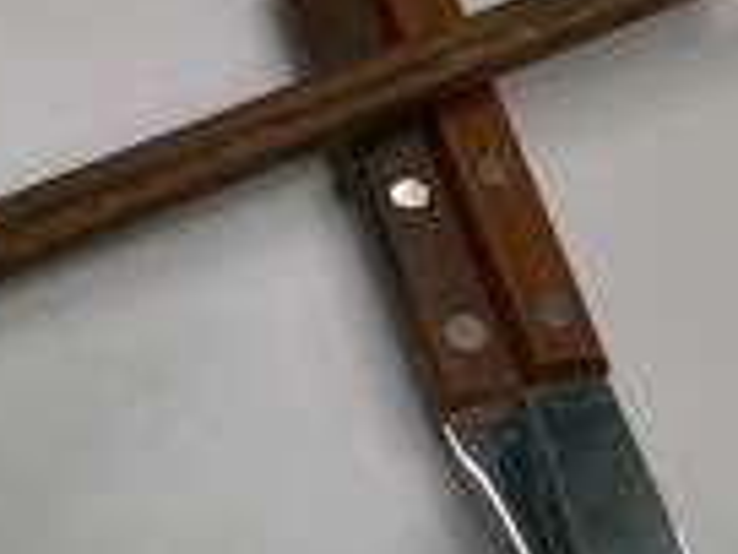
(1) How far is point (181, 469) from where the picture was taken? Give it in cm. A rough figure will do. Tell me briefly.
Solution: That's 16 centimeters.
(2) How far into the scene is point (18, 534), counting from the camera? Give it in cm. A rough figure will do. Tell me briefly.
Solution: 15 centimeters from the camera.
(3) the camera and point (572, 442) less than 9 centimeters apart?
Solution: nope
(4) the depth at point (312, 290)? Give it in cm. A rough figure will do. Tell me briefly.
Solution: Roughly 18 centimeters.
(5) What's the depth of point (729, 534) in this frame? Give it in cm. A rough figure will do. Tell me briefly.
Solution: 17 centimeters from the camera.
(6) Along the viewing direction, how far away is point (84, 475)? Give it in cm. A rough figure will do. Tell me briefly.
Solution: The camera is 15 centimeters from point (84, 475).
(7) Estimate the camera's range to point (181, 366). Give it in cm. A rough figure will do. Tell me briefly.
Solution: About 17 centimeters from the camera.
